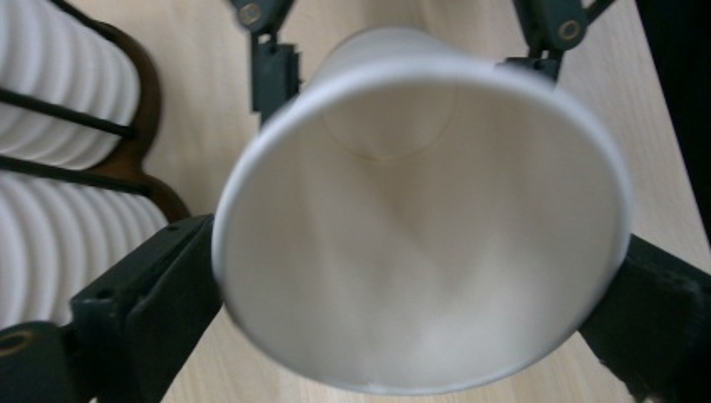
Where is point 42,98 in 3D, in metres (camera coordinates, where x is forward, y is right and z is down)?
(0.169, -0.146, -0.048)

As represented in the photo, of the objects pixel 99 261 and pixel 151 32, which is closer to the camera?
pixel 99 261

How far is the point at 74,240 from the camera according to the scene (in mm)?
154

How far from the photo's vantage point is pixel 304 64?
0.719 feet

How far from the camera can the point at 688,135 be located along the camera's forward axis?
0.19 meters

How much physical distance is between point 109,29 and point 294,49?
0.604ft

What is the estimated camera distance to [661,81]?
0.19 m

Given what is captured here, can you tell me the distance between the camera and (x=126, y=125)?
21.6 centimetres

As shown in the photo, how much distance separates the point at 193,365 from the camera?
219 mm

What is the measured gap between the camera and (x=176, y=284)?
67mm

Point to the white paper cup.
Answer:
(420,227)

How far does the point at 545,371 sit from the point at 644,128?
0.448ft

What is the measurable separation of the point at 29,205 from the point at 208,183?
0.301 ft

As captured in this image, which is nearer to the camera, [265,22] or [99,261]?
[265,22]

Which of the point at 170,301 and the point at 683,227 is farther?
the point at 683,227

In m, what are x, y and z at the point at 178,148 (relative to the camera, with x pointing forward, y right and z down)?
(0.230, -0.111, -0.033)

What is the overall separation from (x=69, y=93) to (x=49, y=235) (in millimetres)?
80

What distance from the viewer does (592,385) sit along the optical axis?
7.22 inches
